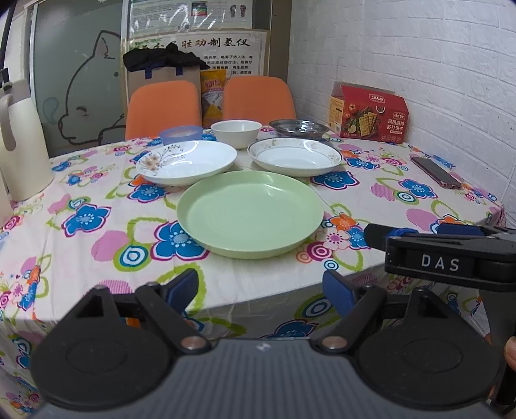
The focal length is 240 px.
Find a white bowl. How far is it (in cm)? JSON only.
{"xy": [237, 133], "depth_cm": 47.3}
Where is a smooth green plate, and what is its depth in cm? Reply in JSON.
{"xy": [250, 214], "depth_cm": 30.7}
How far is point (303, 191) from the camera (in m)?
0.34
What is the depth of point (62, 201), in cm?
30.8
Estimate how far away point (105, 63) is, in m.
1.06
